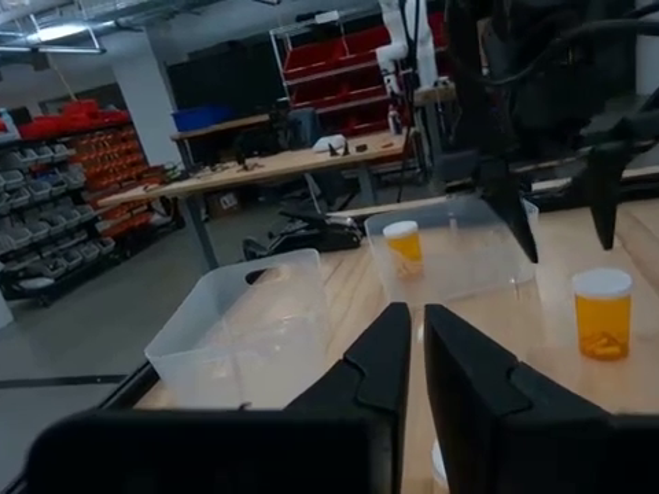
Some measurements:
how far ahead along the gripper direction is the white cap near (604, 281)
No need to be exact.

0.24 metres

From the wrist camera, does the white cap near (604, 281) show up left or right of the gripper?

Right

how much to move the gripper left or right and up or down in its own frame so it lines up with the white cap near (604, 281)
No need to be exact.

0.17 metres right / 0.09 metres down

